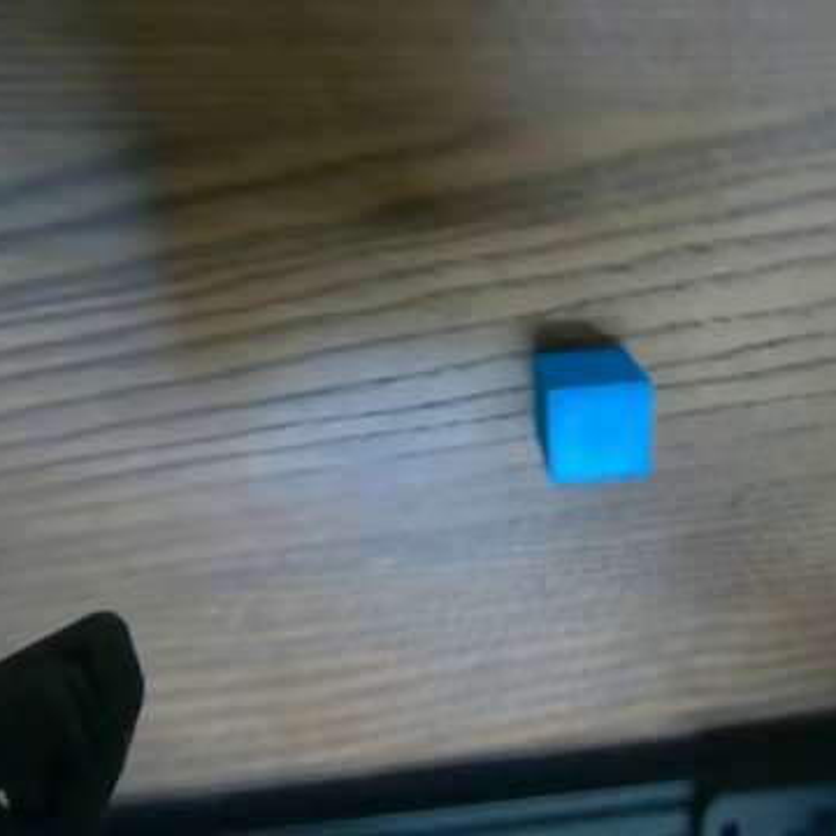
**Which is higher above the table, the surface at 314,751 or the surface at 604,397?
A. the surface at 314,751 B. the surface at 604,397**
B

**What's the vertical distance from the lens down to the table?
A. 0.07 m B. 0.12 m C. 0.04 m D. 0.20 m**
D

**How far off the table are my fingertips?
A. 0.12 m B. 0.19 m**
A

